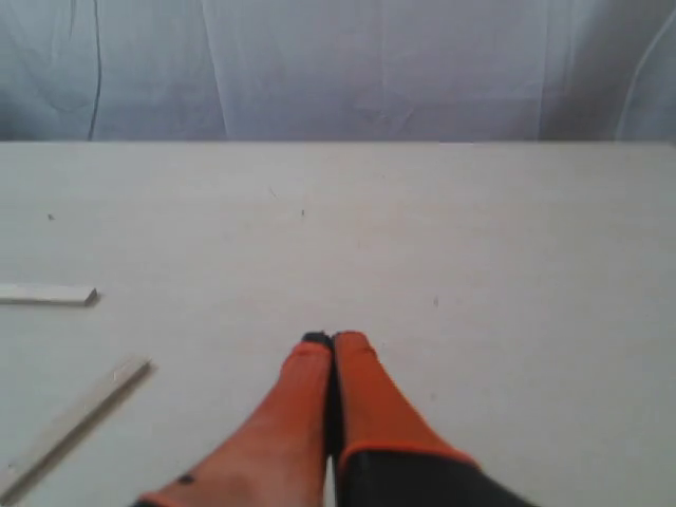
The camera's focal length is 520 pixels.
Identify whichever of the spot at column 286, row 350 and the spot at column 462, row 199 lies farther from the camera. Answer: the spot at column 462, row 199
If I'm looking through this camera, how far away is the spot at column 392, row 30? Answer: about 69.8 cm
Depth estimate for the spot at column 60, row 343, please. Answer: about 39.1 cm
